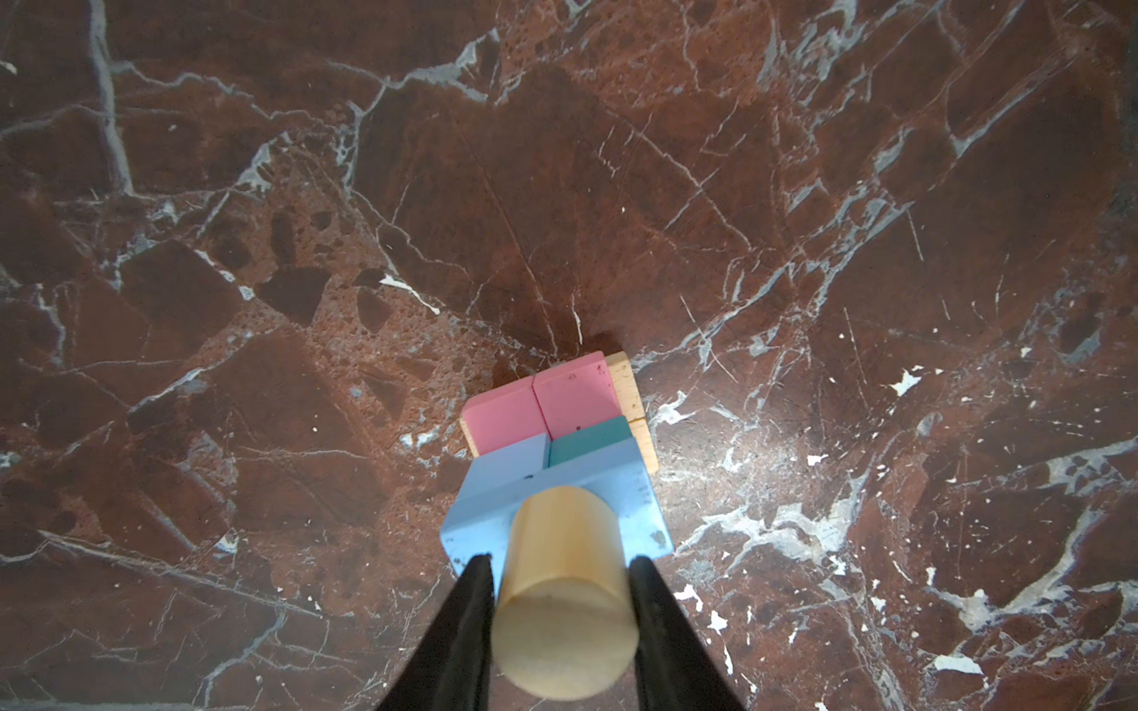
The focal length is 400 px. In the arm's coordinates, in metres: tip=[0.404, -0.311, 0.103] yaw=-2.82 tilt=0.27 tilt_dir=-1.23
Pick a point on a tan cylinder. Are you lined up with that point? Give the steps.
Tan cylinder: at (563, 635)
Where the gripper would land: (563, 585)
Gap right in the picture: about 0.000 m
Gap up in the picture: about 0.000 m
Picture right, in the arm's axes = (cos(yaw), sin(yaw)) = (cos(-2.82), sin(-2.82)) = (-0.949, -0.316)
Picture up, in the arm's axes = (-sin(yaw), cos(yaw)) = (0.316, -0.949)
Move = gap right * picture right + gap up * picture up = 0.000 * (-0.949, -0.316) + 0.000 * (0.316, -0.949) = (0.000, 0.000) m
Goal = tip + move = (0.404, -0.311) + (0.000, 0.000) = (0.404, -0.311) m
Distance to move = sqrt(0.000^2 + 0.000^2) = 0.000 m
Lined up (within 0.02 m)? 0.000 < 0.02, so yes
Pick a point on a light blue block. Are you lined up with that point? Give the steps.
Light blue block: at (610, 472)
Where the gripper would land: (563, 585)
Gap right in the picture: about 0.012 m
Gap up in the picture: about 0.018 m
Picture right, in the arm's axes = (cos(yaw), sin(yaw)) = (cos(-2.82), sin(-2.82)) = (-0.949, -0.316)
Picture up, in the arm's axes = (-sin(yaw), cos(yaw)) = (0.316, -0.949)
Move = gap right * picture right + gap up * picture up = 0.012 * (-0.949, -0.316) + 0.018 * (0.316, -0.949) = (-0.006, -0.021) m
Goal = tip + move = (0.404, -0.311) + (-0.006, -0.021) = (0.398, -0.332) m
Distance to move = sqrt((-0.006)^2 + (-0.021)^2) = 0.022 m
Lined up (within 0.02 m)? 0.022 >= 0.02, so no
